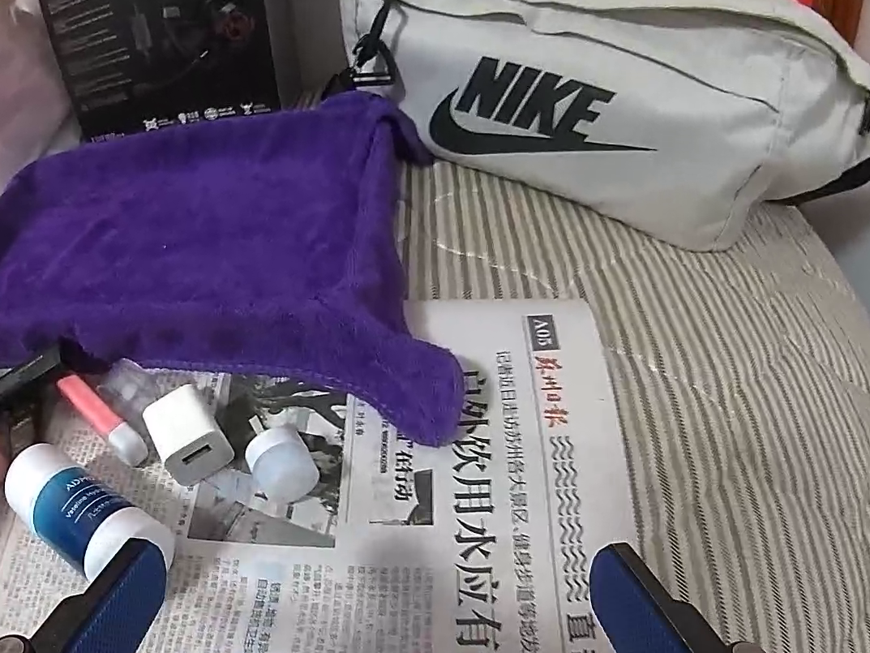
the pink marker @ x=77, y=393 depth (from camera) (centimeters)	20.8
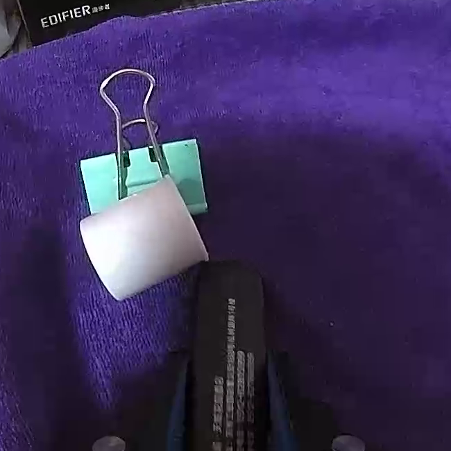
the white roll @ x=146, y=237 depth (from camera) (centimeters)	11.7
